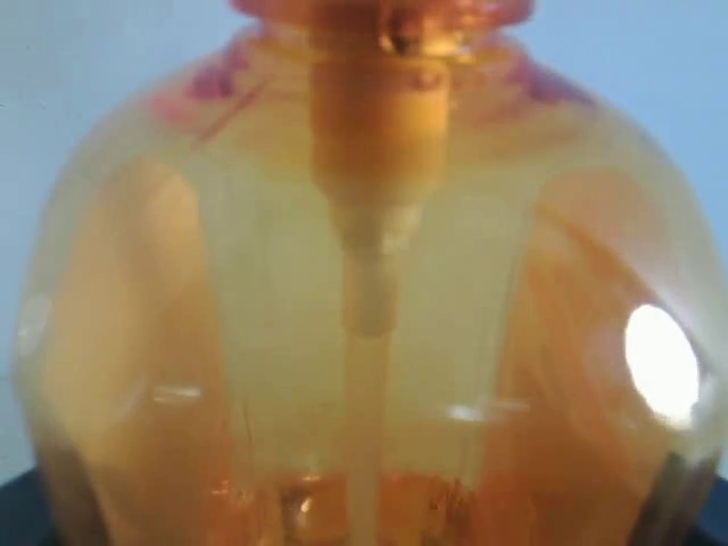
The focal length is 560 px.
Please tell me the depth of the surface at (30, 174) as seen from the camera.
[A] 137 cm [B] 80 cm [C] 46 cm [D] 27 cm
Answer:
C
How far back from the lens is the surface at (22, 165)?
[A] 26 cm [B] 82 cm [C] 46 cm
Answer:
C
Estimate the distance that separates the surface at (22, 165) and the surface at (30, 174).
[A] 1 cm [B] 4 cm [C] 2 cm
Answer:
A
